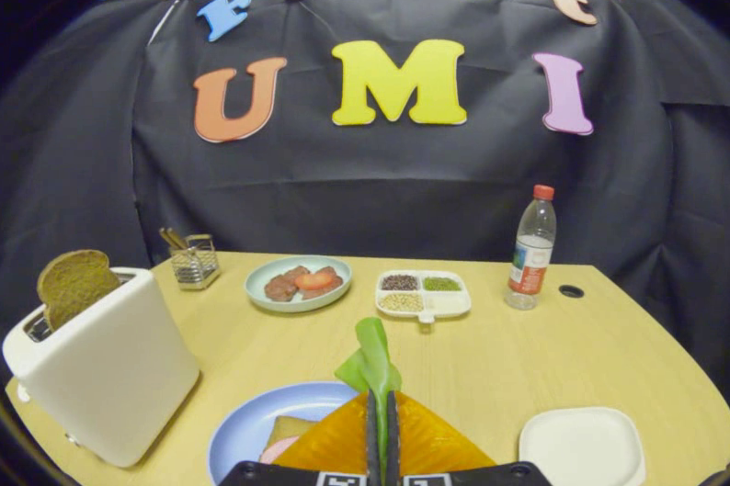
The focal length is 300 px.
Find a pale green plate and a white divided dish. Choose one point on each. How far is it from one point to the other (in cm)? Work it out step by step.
Pale green plate: pixel (299, 283), depth ≈ 52.7 cm
White divided dish: pixel (423, 294), depth ≈ 51.3 cm
Difference in the image plane ≈ 22.7 cm
Depth difference = 52.7 - 51.3 = 1.4 cm
Total distance = √(difference in the image plane² + depth difference²) = √(22.7² + 1.4²) = 22.7 cm
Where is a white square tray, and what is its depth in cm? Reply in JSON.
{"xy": [584, 453], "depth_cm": 18.2}
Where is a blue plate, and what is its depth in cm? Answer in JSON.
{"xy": [248, 425], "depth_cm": 22.4}
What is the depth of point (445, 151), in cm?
71.4
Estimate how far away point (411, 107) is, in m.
0.672
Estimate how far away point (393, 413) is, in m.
0.114
